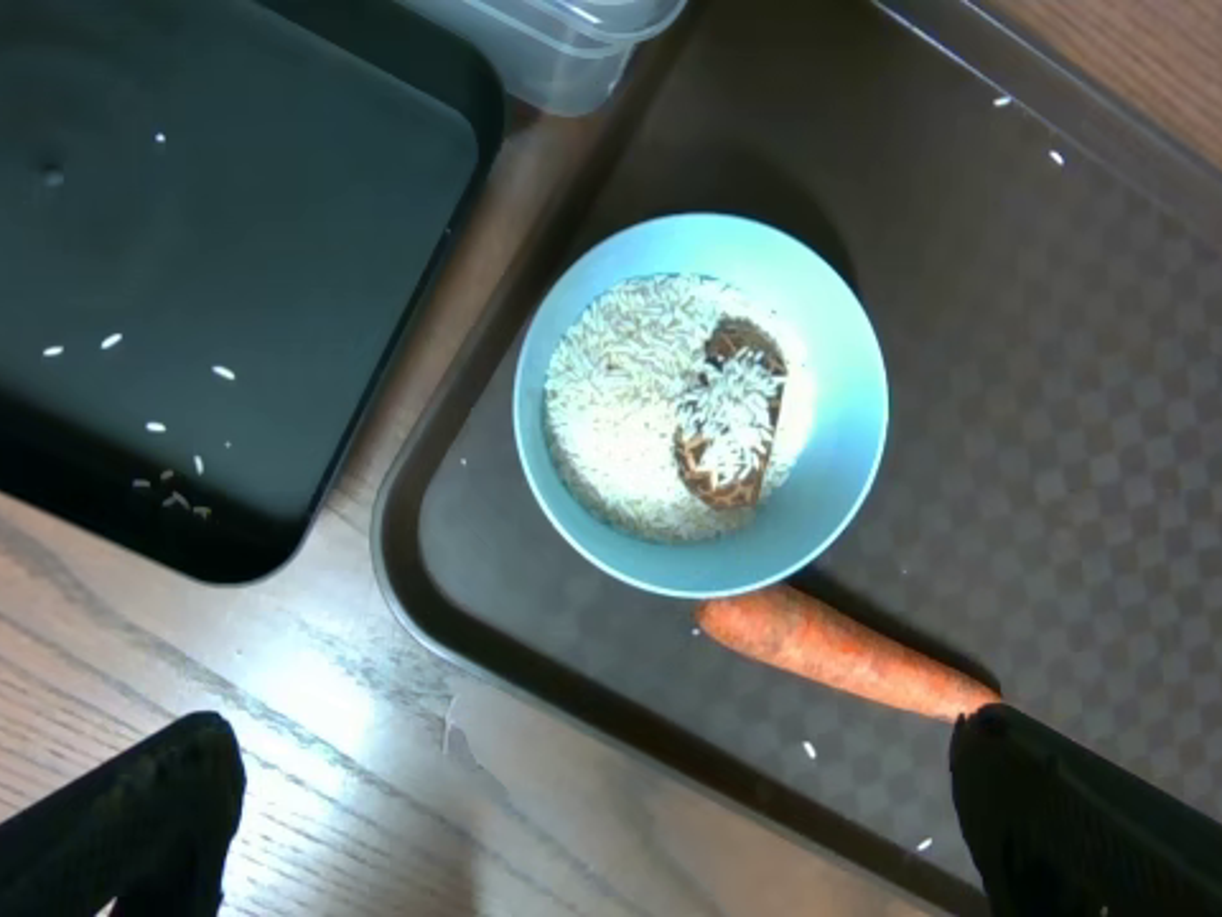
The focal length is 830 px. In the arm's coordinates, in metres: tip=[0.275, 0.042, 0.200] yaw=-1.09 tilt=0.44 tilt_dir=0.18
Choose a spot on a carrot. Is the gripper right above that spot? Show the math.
Carrot: at (777, 625)
Going straight down, the gripper lands at: (516, 533)
Error right in the picture: about 0.088 m
Error up in the picture: about -0.028 m
Picture right, in the arm's axes = (cos(yaw), sin(yaw)) = (cos(-1.09), sin(-1.09)) = (0.462, -0.887)
Picture up, in the arm's axes = (-sin(yaw), cos(yaw)) = (0.887, 0.462)
Move = error right * picture right + error up * picture up = 0.088 * (0.462, -0.887) + (-0.028) * (0.887, 0.462) = (0.016, -0.091) m
New position = tip + move = (0.275, 0.042) + (0.016, -0.091) = (0.291, -0.049) m
Length of the move = sqrt(0.016^2 + (-0.091)^2) = 0.092 m
Lined up (within 0.02 m)? 0.092 >= 0.02, so no
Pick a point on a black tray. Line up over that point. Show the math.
Black tray: at (1121, 543)
Going straight down, the gripper lands at: (516, 533)
Error right in the picture: about 0.242 m
Error up in the picture: about -0.005 m
Picture right, in the arm's axes = (cos(yaw), sin(yaw)) = (cos(-1.09), sin(-1.09)) = (0.462, -0.887)
Picture up, in the arm's axes = (-sin(yaw), cos(yaw)) = (0.887, 0.462)
Move = error right * picture right + error up * picture up = 0.242 * (0.462, -0.887) + (-0.005) * (0.887, 0.462) = (0.107, -0.217) m
New position = tip + move = (0.275, 0.042) + (0.107, -0.217) = (0.382, -0.175) m
Length of the move = sqrt(0.107^2 + (-0.217)^2) = 0.242 m
Lined up already (within 0.02 m)? 0.242 >= 0.02, so no
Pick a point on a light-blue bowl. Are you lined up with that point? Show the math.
Light-blue bowl: at (721, 245)
Going straight down, the gripper lands at: (516, 533)
Error right in the picture: about 0.066 m
Error up in the picture: about 0.101 m
Picture right, in the arm's axes = (cos(yaw), sin(yaw)) = (cos(-1.09), sin(-1.09)) = (0.462, -0.887)
Picture up, in the arm's axes = (-sin(yaw), cos(yaw)) = (0.887, 0.462)
Move = error right * picture right + error up * picture up = 0.066 * (0.462, -0.887) + 0.101 * (0.887, 0.462) = (0.120, -0.012) m
New position = tip + move = (0.275, 0.042) + (0.120, -0.012) = (0.395, 0.030) m
Length of the move = sqrt(0.120^2 + (-0.012)^2) = 0.121 m
Lined up (within 0.02 m)? 0.121 >= 0.02, so no
